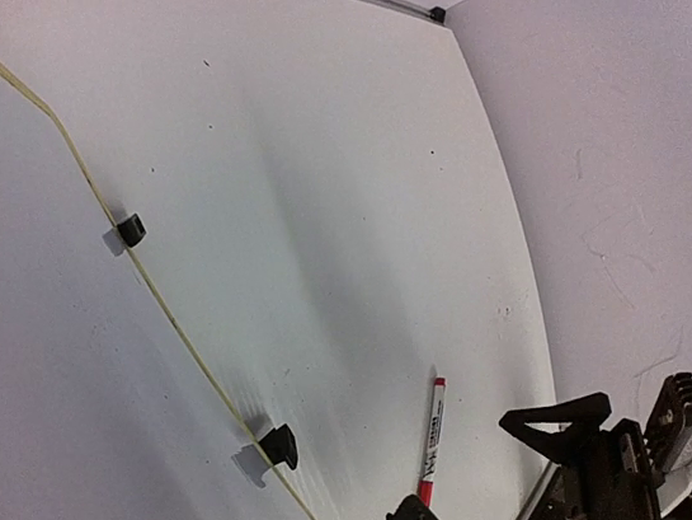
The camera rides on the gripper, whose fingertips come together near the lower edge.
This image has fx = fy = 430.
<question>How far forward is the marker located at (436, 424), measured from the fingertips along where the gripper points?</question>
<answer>Roughly 235mm ahead of the tips.</answer>
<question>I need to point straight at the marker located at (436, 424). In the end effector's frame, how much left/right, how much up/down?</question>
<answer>Move the gripper 133mm right and 191mm down.</answer>
